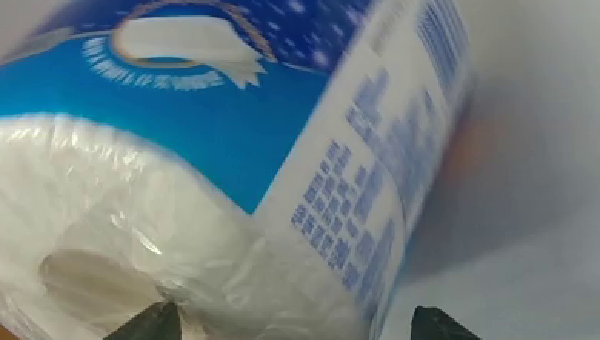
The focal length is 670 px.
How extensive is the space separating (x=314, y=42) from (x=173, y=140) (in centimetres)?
3.9

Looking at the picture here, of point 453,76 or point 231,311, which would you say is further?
point 453,76

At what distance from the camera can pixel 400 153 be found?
0.148 m

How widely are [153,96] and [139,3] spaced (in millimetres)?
25

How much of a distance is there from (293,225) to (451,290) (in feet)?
0.331

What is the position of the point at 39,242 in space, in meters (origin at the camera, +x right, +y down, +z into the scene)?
(-0.052, 0.015, 0.133)

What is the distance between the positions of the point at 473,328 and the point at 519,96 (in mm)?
70

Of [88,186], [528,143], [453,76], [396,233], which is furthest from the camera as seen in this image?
[528,143]

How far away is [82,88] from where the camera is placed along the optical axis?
0.387 ft

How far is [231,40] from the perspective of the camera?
0.129m

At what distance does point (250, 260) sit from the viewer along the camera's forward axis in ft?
0.387

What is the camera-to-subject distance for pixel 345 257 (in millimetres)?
128

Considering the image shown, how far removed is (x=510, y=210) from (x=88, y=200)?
123 mm

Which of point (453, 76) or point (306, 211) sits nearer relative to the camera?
point (306, 211)

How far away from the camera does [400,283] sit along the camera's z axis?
8.61 inches

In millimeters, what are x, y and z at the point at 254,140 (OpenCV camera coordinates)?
(-8, -5, 121)

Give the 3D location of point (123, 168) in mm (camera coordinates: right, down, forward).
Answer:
(-30, 0, 114)

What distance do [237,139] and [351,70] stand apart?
0.109 ft

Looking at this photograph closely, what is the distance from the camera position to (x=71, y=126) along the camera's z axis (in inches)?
4.49

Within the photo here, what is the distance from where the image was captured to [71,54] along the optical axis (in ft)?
0.406

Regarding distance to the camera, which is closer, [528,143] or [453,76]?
[453,76]

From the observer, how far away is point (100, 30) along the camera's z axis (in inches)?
5.06

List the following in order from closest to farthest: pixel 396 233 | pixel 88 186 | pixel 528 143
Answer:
1. pixel 88 186
2. pixel 396 233
3. pixel 528 143
